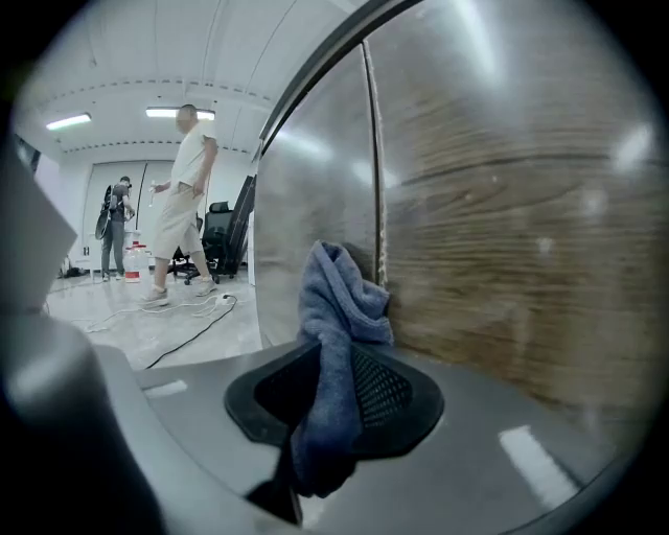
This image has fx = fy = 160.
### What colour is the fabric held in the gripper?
Greyish blue

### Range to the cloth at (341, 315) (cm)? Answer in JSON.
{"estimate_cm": 10.5}

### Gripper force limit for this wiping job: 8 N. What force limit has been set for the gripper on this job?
The gripper force limit is set to 8 N.

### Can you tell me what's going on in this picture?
A fisheye view shows a dark gripper holding a piece of fabric beside a wood-grained panel, while two people are in a bright white room in the background.

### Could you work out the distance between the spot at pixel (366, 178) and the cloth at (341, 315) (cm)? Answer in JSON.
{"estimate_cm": 9.4}

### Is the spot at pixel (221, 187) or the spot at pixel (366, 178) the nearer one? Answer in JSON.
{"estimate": "spot at pixel (366, 178)"}

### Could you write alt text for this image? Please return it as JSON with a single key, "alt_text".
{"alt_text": "Wide-angle gripper view of a held cloth next to a wood-grained surface, with two people in a white room behind"}

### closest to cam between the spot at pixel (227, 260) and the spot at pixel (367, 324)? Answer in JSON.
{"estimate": "spot at pixel (367, 324)"}

